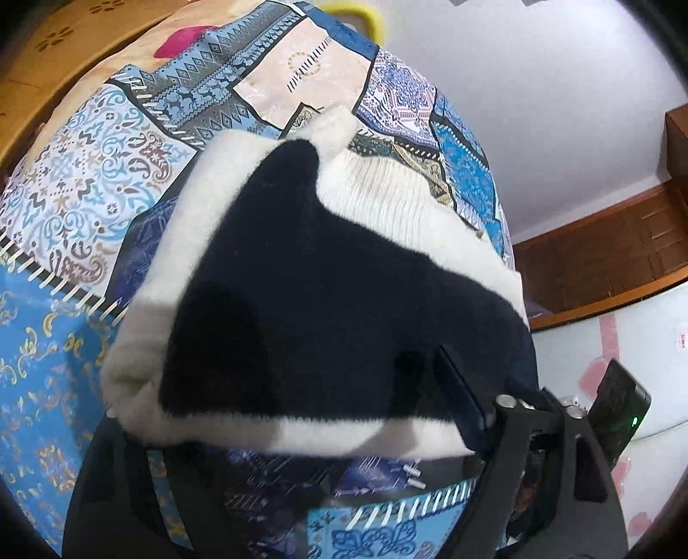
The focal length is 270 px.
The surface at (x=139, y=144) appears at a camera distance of 125 mm.
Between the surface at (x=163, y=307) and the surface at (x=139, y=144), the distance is 139 mm.
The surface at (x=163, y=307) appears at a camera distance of 77 mm.
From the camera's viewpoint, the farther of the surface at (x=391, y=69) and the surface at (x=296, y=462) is the surface at (x=391, y=69).
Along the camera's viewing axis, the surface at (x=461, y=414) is 77 mm out.
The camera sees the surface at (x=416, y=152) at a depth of 387 mm.
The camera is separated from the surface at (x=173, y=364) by 73 mm.
